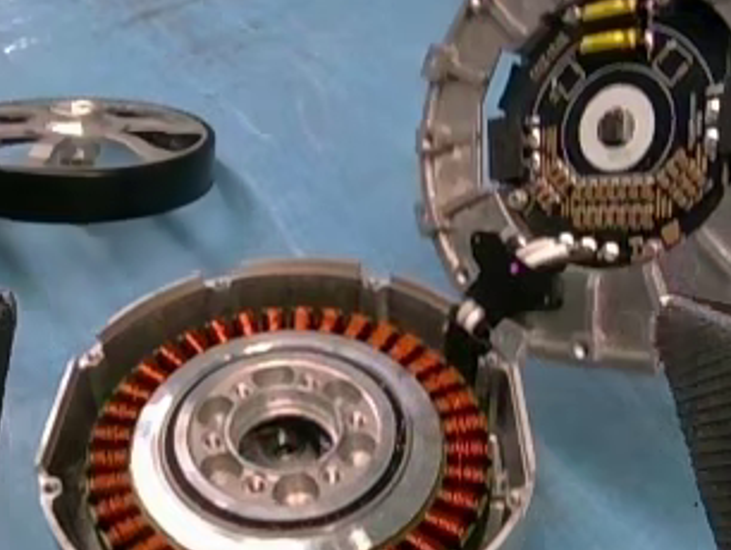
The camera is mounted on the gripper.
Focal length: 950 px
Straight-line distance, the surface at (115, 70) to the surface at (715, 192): twenty-three centimetres.
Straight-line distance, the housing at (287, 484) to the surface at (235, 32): twenty-three centimetres.
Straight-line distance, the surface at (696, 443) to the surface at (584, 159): nine centimetres.
